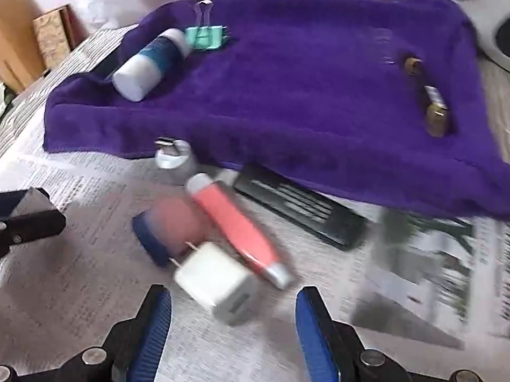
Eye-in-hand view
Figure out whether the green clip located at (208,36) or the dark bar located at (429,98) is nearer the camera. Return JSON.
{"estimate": "dark bar"}
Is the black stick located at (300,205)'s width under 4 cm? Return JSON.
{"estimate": true}
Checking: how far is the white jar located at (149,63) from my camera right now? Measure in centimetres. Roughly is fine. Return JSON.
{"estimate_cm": 26}
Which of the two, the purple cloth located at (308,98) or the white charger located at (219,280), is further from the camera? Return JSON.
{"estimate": "purple cloth"}
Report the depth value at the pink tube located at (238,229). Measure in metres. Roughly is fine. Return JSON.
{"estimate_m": 0.18}
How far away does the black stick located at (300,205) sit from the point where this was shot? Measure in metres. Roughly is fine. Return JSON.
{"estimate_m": 0.17}
